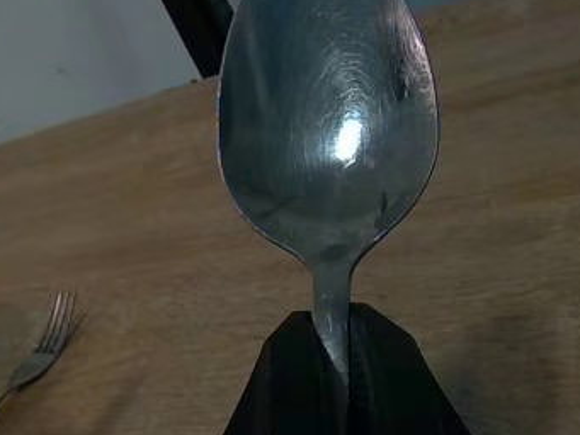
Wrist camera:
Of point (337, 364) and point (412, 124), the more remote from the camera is point (412, 124).
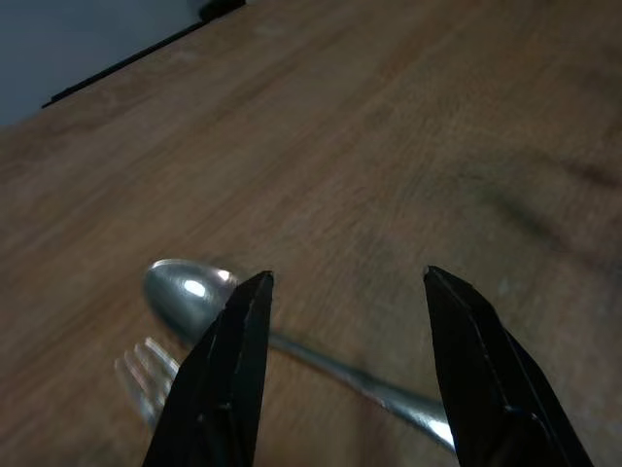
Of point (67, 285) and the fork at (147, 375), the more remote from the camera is point (67, 285).
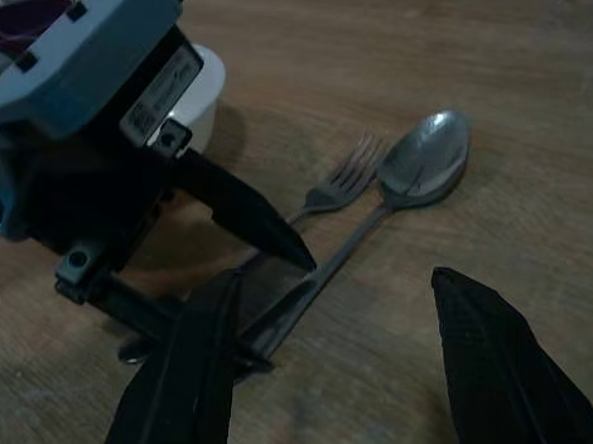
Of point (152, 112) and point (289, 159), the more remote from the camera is point (289, 159).
